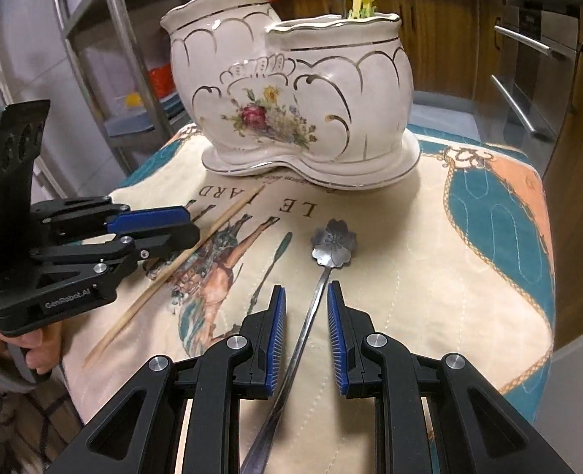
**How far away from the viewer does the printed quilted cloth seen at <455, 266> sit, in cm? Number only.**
12

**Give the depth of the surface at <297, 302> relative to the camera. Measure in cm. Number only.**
14

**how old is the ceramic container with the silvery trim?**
Can't tell its age from a photo.

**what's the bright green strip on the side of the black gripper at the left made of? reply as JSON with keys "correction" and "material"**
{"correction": "the strip is blue, not green", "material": "can't tell for sure"}

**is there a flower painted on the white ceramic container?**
Yes, a red one and a yellow one.

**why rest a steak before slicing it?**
So it keeps more of its juices.

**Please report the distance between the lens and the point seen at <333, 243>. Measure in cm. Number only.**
15

